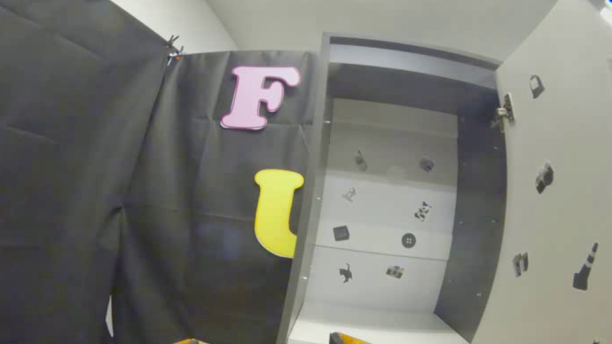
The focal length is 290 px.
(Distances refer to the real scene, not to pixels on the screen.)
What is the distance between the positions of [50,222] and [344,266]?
957mm

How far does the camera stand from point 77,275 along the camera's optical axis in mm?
705

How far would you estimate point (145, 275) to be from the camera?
88.7cm

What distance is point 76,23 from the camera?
699 millimetres

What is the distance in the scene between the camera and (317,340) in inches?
17.05

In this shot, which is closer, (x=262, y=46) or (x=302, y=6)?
(x=302, y=6)

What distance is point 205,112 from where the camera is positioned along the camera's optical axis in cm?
110.0

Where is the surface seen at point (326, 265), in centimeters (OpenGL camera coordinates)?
(6.1, -27.7, -71.1)

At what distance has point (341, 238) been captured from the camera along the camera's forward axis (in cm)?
72.2

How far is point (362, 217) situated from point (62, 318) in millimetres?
1100

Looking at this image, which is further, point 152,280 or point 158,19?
point 158,19

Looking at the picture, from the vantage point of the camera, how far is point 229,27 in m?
2.561

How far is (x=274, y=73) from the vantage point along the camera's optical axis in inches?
45.62

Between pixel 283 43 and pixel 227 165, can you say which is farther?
pixel 283 43

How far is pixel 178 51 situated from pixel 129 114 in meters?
0.541

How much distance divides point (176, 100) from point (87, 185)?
0.563 m

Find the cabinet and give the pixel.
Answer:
[319,247]

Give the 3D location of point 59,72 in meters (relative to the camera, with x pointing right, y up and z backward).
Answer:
(-0.856, 0.455, -0.676)
